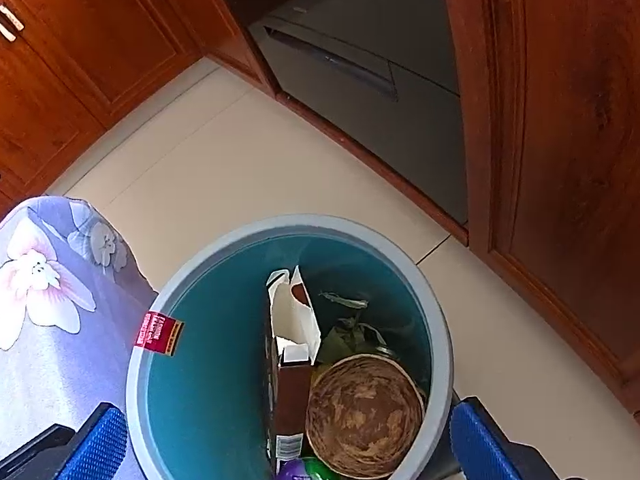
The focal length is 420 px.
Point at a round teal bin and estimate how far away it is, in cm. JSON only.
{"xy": [194, 404], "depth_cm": 36.3}
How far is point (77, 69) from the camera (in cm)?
104.8
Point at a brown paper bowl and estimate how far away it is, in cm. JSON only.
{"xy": [364, 412], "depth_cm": 35.8}
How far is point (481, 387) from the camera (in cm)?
60.1
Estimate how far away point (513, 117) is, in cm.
32.3
